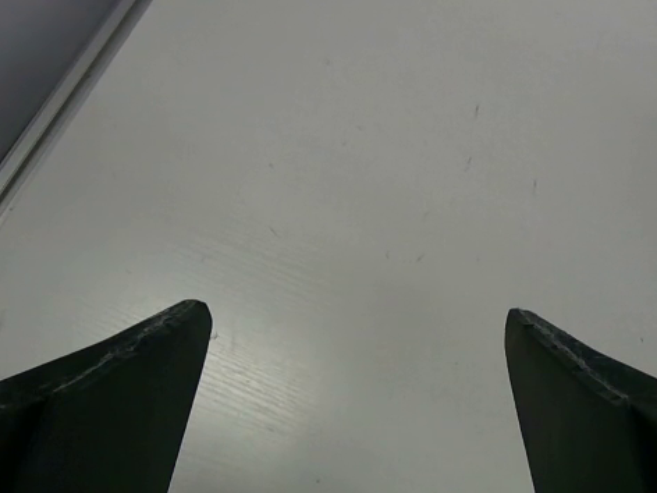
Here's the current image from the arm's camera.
The spot at (x=105, y=266) is at a depth of 398 millimetres.
In the depth comparison of the spot at (x=27, y=294) and the spot at (x=16, y=124), the closer one is the spot at (x=27, y=294).
The range from the camera to the spot at (x=85, y=156) is 423 millimetres.
Along the camera's viewing axis, the spot at (x=16, y=113) is 447 millimetres out.
